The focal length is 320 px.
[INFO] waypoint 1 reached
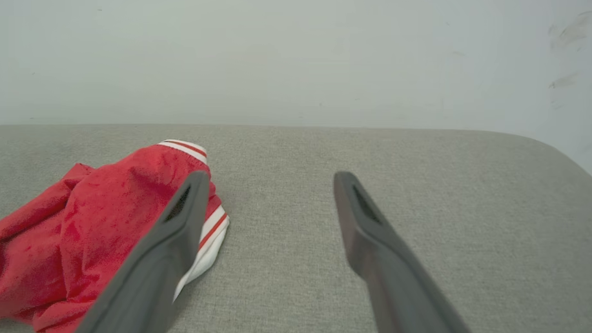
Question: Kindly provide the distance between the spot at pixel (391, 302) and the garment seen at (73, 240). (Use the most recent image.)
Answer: around 22.3 cm

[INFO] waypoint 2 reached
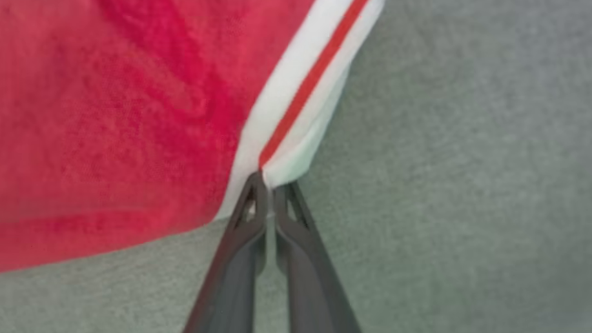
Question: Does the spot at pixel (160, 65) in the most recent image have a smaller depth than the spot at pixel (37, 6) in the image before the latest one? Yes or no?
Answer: yes

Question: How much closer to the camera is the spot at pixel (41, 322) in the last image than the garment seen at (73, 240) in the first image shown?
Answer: 8.3 cm

